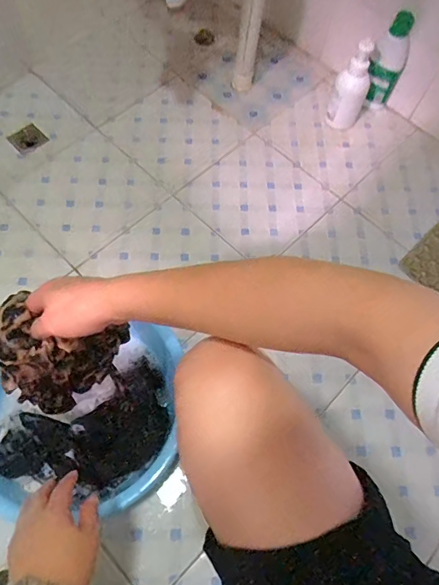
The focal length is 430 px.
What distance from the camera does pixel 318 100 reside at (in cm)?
118.5

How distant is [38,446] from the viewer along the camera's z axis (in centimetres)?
72.2

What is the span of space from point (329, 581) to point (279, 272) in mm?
339

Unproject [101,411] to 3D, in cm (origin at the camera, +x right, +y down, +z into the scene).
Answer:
(-20.6, 20.7, 74.4)

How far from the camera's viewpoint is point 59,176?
1064mm

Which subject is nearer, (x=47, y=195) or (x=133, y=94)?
(x=47, y=195)

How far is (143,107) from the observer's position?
3.962 feet

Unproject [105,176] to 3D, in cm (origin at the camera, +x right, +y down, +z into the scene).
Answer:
(-29.0, -29.4, 108.2)

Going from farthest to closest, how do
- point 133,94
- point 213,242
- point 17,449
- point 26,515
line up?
1. point 133,94
2. point 213,242
3. point 17,449
4. point 26,515

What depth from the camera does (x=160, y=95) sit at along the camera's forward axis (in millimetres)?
1239

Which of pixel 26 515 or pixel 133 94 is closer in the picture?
pixel 26 515

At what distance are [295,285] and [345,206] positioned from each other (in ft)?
2.70

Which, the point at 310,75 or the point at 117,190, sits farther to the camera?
the point at 310,75

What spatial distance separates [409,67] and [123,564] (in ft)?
4.24

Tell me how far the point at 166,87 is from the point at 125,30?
0.732ft

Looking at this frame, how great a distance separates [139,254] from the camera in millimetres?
981

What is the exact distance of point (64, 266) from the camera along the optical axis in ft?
3.17

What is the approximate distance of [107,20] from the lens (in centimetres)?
125.2

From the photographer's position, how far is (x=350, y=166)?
1113 millimetres

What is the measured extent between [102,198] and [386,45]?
0.82 m

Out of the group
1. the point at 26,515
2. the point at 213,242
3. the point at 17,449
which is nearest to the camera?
the point at 26,515

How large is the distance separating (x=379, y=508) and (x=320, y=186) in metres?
0.84

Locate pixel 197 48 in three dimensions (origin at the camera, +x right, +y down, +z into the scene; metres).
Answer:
(-0.069, -0.752, 1.313)
